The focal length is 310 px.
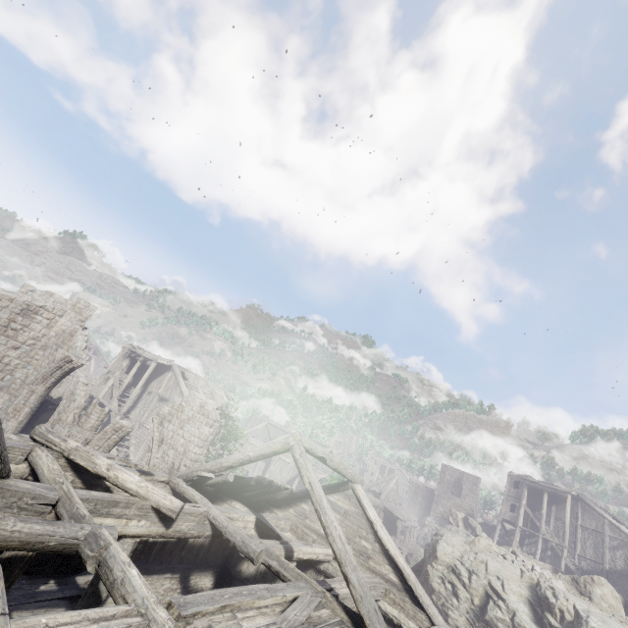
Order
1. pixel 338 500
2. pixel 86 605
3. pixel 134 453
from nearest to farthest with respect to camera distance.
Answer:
pixel 86 605 < pixel 338 500 < pixel 134 453

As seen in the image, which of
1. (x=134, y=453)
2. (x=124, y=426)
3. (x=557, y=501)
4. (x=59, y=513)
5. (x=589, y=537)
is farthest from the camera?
(x=557, y=501)

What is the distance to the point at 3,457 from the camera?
6.02 m

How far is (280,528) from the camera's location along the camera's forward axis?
12.7 meters

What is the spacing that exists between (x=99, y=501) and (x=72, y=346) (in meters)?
16.1

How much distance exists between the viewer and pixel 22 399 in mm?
18469

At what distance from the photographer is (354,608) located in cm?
938

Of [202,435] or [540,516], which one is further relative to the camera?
[540,516]

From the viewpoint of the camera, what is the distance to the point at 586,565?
32.9 meters

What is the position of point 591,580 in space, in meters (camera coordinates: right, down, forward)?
(15.96, 15.34, 18.08)

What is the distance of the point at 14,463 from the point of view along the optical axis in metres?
7.98

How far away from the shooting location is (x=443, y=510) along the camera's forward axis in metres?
51.5

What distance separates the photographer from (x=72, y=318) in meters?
21.3

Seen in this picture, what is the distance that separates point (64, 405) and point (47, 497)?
43.5 feet

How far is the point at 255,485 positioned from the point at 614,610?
70.6 ft

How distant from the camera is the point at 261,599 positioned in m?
6.29

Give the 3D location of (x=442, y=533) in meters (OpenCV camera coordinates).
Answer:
(8.97, 15.37, 22.00)

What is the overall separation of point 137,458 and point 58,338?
13.0 meters

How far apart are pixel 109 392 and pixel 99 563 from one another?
31464 millimetres

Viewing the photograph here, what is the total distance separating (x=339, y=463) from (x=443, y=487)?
2041 inches

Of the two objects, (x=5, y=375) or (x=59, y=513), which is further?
(x=5, y=375)

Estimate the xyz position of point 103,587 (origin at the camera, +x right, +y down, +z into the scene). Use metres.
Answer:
(-5.17, 6.71, 7.71)

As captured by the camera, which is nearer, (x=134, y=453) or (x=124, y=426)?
(x=124, y=426)
